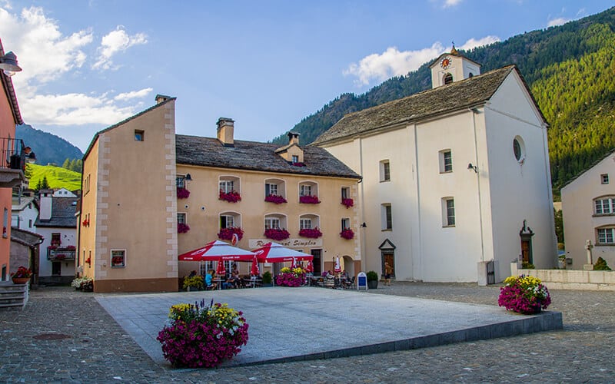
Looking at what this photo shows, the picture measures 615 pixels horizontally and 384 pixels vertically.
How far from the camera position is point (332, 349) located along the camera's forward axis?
28.8ft

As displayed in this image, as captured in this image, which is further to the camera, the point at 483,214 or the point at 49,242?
the point at 49,242

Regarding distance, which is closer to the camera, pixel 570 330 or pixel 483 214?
pixel 570 330

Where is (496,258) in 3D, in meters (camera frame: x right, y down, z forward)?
(10.97, 3.87, 29.30)

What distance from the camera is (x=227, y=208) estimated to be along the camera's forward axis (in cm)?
2753

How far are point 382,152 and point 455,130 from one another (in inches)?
230

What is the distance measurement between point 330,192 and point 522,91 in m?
15.3

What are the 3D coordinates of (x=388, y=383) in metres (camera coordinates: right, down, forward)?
(1.11, 2.62, 6.89)

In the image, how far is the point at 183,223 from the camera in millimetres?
26047

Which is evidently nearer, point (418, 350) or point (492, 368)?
point (492, 368)

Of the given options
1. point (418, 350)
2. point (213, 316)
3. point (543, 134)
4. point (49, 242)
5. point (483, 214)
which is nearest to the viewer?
point (213, 316)

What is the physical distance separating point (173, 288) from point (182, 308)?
56.5 feet

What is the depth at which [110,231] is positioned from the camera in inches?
916

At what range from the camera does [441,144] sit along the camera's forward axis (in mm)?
32344

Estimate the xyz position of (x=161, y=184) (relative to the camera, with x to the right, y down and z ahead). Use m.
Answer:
(-7.19, -0.36, 24.72)

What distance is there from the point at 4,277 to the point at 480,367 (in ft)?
67.7

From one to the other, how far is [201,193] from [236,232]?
2.84 meters

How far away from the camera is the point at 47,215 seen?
49.0m

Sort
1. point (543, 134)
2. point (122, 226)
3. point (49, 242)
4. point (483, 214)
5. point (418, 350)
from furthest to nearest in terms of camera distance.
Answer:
point (49, 242) > point (543, 134) > point (483, 214) > point (122, 226) > point (418, 350)

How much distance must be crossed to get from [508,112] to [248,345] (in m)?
28.6

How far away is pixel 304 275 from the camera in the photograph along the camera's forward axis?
24.2 meters

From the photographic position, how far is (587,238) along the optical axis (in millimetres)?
35719

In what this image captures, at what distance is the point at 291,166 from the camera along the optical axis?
30.8m
